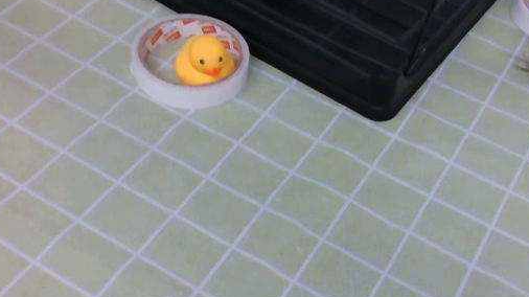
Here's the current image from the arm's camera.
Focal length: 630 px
The tape roll is roughly 9.3 cm across.
The distance separating the black rack at [377, 14] and the tape roll at [190, 96] is roughly 20.0 cm.
In this image, the depth of the black rack is roughly 58.0 cm.
